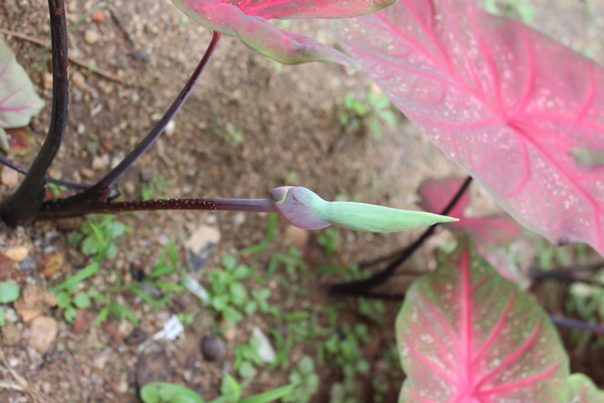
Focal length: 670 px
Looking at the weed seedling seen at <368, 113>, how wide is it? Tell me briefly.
The weed seedling seen at <368, 113>: about 1.8 inches.
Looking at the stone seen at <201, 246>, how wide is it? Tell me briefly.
The stone seen at <201, 246>: about 0.7 inches.
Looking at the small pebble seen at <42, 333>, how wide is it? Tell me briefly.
The small pebble seen at <42, 333>: about 0.6 inches.
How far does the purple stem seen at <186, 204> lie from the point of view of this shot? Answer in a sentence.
I'd say 13.1 inches.
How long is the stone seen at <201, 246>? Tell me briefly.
1.3 inches end to end.
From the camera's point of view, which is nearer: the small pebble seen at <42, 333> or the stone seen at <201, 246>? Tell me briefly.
the small pebble
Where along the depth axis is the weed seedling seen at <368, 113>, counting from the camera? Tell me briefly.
Roughly 22.6 inches.
